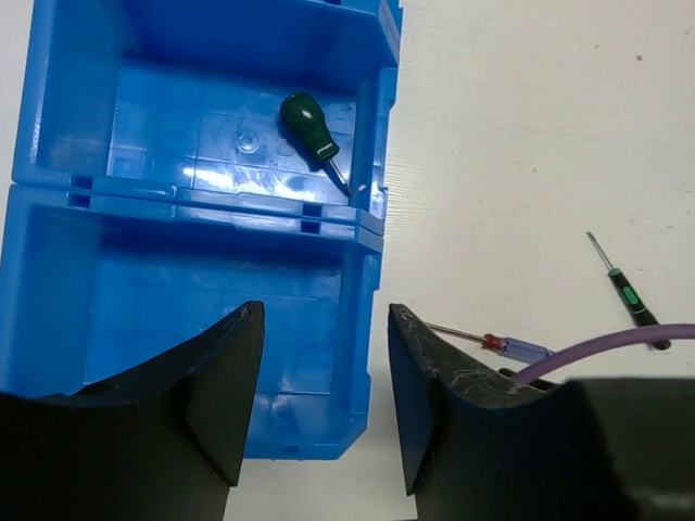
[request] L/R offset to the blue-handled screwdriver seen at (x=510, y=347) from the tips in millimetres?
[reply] 172 to the right
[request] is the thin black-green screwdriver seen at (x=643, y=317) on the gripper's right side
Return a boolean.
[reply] True
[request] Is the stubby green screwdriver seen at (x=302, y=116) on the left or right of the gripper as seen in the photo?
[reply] left
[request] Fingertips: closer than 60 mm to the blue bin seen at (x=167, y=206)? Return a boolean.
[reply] False
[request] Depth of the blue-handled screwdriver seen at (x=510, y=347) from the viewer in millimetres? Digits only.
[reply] 415
